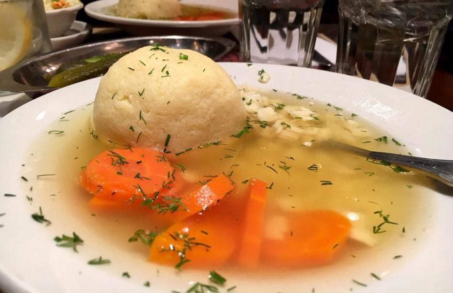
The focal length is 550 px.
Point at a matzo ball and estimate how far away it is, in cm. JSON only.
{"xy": [167, 100], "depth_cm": 25.9}
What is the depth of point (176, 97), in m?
0.26
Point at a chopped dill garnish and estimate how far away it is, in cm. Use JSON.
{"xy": [143, 236], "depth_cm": 20.8}
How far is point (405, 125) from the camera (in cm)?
28.1
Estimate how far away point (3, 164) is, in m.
0.23
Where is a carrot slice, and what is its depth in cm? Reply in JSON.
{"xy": [127, 175], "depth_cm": 23.3}
